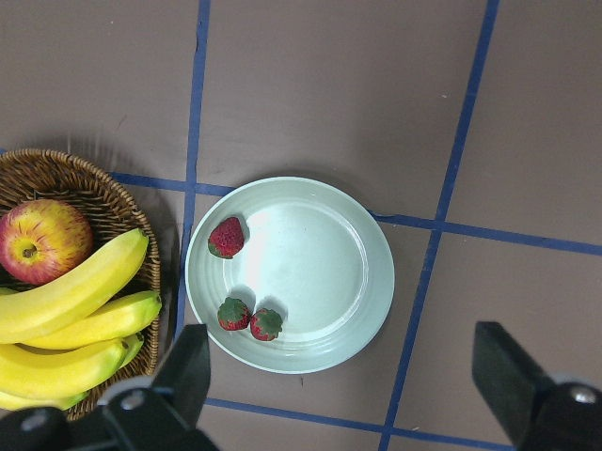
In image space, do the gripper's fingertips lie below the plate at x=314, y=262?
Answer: Yes.
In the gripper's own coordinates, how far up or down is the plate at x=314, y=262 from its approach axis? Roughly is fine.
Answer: 2 in down.
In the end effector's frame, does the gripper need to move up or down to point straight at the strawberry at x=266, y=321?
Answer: Down.
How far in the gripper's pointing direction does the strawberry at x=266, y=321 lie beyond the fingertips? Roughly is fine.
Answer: 10 in.
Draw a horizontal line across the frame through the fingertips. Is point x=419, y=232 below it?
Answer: No.
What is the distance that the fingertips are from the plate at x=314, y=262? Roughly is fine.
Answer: 10 in.
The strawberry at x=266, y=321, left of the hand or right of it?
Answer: Left.
